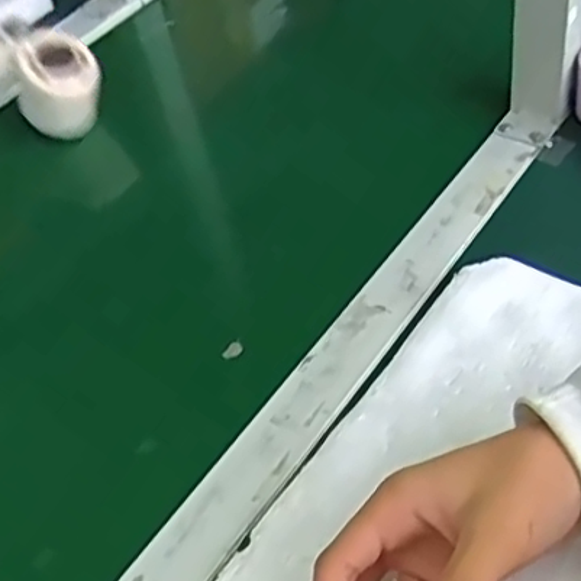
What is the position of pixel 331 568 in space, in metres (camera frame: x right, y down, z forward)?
(0.016, 0.112, 0.316)

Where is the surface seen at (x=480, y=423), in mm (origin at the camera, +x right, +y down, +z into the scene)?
(103, 72, 423)

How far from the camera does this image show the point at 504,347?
453 mm

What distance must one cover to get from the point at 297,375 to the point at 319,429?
41 millimetres

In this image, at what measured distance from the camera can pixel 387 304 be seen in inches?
19.76

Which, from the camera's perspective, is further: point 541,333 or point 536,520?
point 541,333

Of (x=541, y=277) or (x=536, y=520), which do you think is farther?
(x=541, y=277)

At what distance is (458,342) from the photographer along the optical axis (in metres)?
0.460

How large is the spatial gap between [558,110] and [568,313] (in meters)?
0.200

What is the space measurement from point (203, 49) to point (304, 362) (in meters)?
0.641

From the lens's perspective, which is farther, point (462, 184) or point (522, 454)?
point (462, 184)

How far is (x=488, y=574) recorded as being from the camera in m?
0.288

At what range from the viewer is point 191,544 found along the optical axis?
40.9cm

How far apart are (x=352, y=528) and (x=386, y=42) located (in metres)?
1.106

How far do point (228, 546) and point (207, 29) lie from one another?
750mm

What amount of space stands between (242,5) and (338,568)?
2.707 feet

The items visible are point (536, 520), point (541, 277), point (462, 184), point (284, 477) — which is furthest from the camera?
point (462, 184)

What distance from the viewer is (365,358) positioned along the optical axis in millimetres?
475

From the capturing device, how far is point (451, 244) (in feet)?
1.738

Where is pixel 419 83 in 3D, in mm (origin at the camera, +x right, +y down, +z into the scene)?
(213, -334, 1337)

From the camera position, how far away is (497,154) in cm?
58.3

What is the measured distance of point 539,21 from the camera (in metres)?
0.552

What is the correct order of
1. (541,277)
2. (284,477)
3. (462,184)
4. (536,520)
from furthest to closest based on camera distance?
(462,184) > (541,277) > (284,477) > (536,520)
